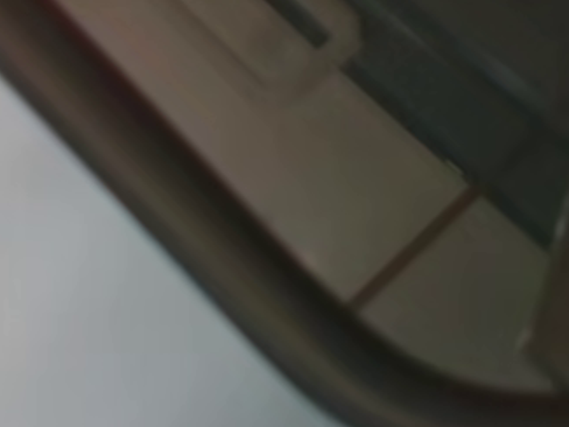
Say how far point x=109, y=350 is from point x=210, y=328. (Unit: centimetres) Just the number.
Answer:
3.4
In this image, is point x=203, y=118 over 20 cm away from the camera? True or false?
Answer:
True
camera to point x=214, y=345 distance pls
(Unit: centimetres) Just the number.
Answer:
34.8
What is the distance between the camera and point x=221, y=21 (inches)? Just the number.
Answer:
14.0
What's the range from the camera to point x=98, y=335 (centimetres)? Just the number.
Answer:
35.2
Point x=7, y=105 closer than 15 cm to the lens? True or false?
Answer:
False
